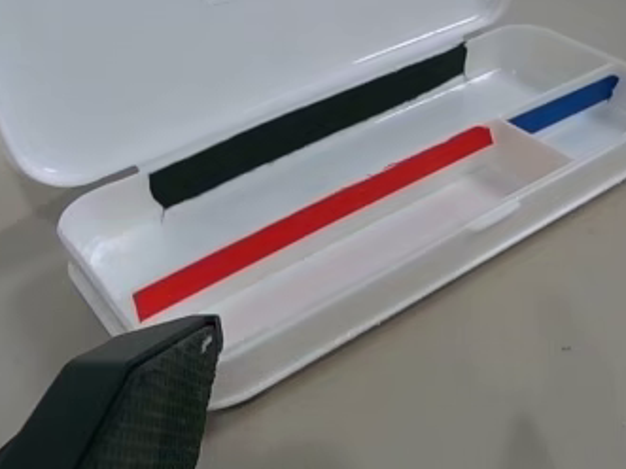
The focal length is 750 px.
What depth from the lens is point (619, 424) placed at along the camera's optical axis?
0.580 ft

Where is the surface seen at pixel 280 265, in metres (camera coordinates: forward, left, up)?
(0.234, 0.009, -0.010)

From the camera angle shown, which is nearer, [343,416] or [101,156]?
[343,416]

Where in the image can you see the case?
(388,203)

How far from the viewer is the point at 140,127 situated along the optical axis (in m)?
0.257

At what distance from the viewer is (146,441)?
7.9 cm

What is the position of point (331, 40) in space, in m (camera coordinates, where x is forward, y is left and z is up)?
(0.286, -0.008, 0.072)

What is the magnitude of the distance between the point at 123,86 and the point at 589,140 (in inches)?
6.31

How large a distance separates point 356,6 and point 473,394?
0.163 m

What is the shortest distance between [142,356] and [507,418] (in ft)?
0.411

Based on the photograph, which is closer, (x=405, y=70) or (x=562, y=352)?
(x=562, y=352)

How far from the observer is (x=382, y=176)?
24.4cm

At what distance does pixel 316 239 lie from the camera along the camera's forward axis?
23.8 centimetres

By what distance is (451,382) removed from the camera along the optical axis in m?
0.196

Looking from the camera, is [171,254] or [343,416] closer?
[343,416]

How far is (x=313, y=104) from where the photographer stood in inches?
10.90

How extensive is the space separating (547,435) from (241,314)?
0.309 ft

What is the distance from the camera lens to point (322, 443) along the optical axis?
188 millimetres
